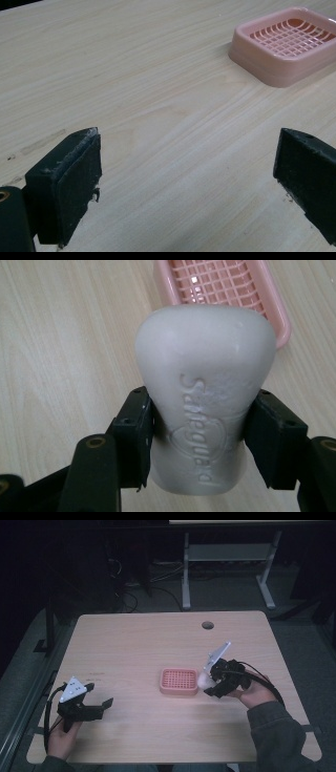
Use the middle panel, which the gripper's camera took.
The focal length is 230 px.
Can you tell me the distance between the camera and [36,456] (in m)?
0.181

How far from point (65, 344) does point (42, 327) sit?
0.026 metres

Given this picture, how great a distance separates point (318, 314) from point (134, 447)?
0.222 m

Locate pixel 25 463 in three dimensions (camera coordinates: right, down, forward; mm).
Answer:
(-111, 60, 180)

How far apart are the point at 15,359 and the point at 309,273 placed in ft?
0.915

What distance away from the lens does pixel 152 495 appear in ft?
0.588

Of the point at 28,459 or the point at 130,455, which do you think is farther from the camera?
the point at 28,459

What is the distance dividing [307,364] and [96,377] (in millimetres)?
186

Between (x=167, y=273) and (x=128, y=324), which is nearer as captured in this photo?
(x=167, y=273)

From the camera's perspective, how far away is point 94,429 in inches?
7.32

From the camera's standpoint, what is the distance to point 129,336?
200mm

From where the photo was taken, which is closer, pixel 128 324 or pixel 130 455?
pixel 130 455

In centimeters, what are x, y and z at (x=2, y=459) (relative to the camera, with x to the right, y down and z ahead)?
(-12.9, 5.7, 18.0)

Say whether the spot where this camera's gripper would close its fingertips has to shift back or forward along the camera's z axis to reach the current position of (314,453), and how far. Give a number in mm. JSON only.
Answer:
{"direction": "back", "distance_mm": 49}

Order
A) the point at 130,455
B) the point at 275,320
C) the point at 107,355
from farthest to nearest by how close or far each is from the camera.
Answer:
the point at 107,355
the point at 275,320
the point at 130,455

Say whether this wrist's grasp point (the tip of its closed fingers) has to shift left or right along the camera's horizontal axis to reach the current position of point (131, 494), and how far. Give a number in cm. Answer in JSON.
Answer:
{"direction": "left", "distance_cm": 4.1}

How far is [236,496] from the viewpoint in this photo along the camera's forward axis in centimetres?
18.0

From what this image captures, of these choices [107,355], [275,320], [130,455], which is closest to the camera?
[130,455]

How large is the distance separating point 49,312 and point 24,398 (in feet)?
0.253

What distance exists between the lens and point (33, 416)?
0.611ft

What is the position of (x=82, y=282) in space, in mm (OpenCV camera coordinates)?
(-77, -93, 208)

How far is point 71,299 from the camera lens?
20.5cm

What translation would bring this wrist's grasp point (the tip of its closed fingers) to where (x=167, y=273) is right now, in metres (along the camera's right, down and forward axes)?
(-0.013, -0.094, 0.062)

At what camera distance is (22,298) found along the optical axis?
0.204 meters

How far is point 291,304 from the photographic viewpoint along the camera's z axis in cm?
20.9

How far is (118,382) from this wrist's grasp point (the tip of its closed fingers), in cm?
9.8
